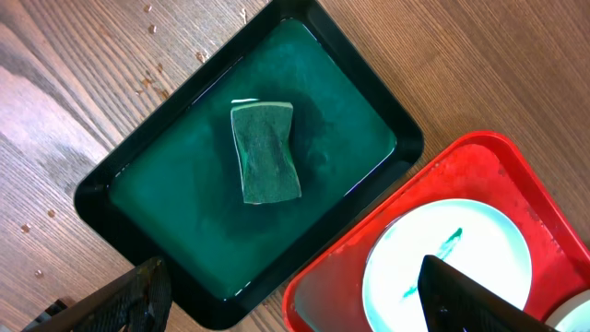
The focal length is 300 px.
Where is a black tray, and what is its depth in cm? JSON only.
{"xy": [218, 314], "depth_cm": 29.8}
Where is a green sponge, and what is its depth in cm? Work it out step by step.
Position in the image: (261, 119)
Opposite edges: (260, 103), (270, 202)
Size in the image = √((270 − 260)² + (202 − 103)²) = 100 px
True size ≈ 8.8 cm
Depth = focal length × true size ÷ size in the image = 300 × 8.8 ÷ 100 = 26.4 cm
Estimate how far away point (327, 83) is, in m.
0.291
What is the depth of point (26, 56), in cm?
26.5
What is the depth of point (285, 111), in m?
0.259
